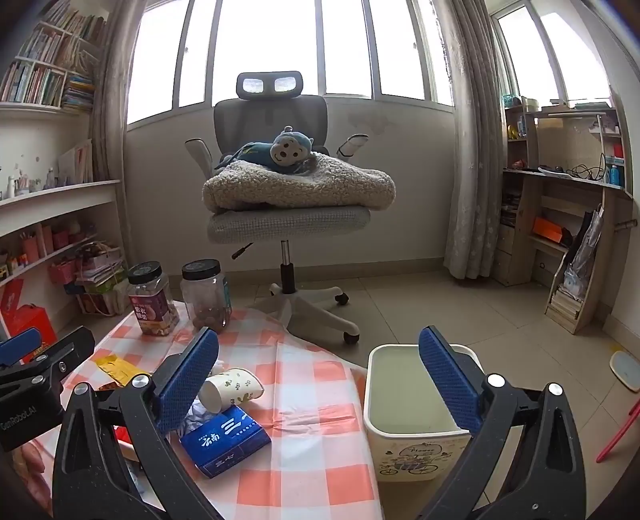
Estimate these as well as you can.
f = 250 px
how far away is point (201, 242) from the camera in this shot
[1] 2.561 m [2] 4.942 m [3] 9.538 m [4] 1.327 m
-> 4
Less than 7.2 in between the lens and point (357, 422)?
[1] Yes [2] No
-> 2
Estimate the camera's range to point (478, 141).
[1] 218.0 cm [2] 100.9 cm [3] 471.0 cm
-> 2
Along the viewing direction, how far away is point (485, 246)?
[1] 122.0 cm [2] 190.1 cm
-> 1
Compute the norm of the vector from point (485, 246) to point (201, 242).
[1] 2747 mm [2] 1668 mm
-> 2
